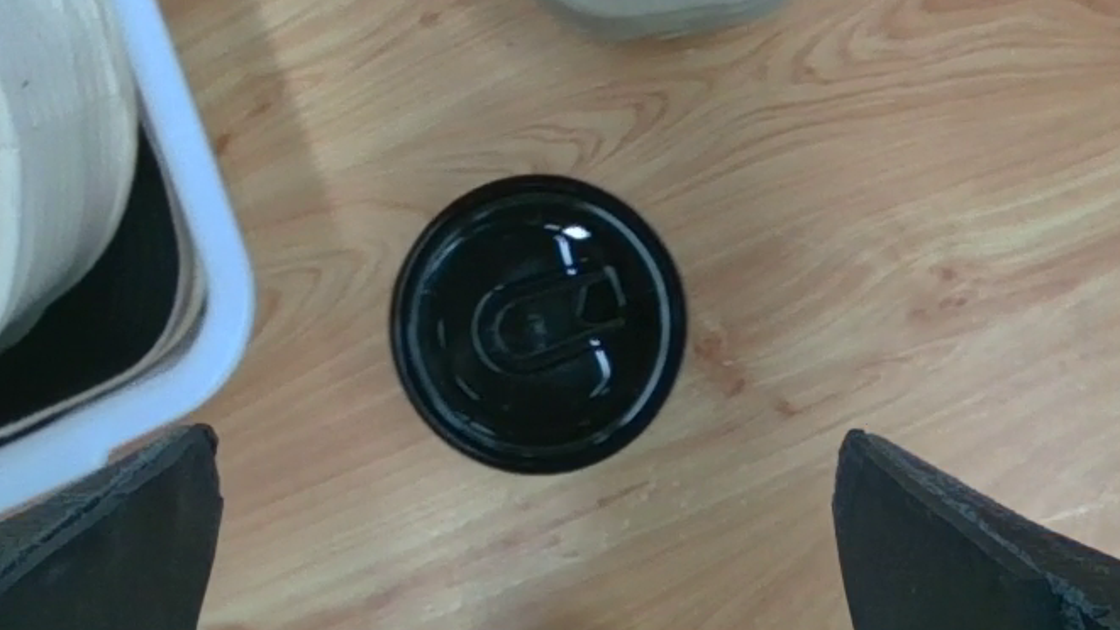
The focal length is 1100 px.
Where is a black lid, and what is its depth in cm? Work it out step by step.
Pixel: (541, 310)
Edge pixels: (491, 465), (585, 183)
Span in the image = √((585 − 491)² + (465 − 183)²) = 297 px
Actual span ≈ 8.9 cm
Depth = focal length × actual span ÷ span in the image = 1100 × 8.9 ÷ 297 = 33.0 cm
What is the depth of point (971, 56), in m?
0.415
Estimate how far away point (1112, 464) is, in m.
0.400
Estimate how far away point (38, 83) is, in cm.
34.1
